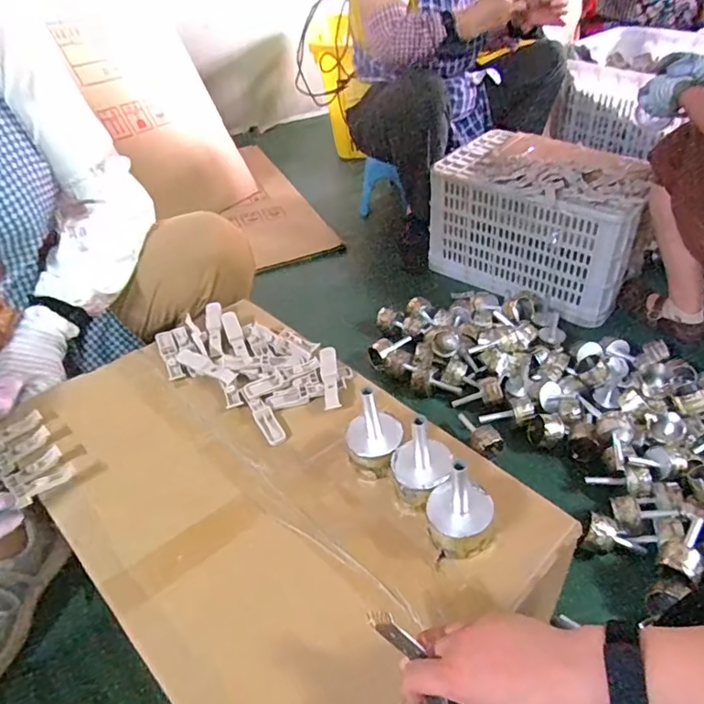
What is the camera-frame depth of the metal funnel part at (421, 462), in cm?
52.3
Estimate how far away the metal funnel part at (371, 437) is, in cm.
55.4
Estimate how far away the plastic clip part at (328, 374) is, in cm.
66.5
